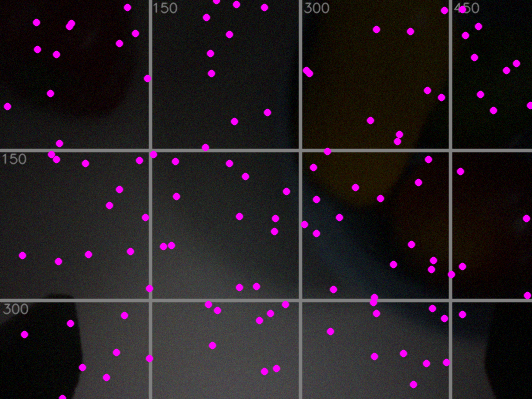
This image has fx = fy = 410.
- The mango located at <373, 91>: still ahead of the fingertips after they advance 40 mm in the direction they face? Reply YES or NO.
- YES
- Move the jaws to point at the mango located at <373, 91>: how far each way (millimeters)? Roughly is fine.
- 36 mm right and 55 mm up
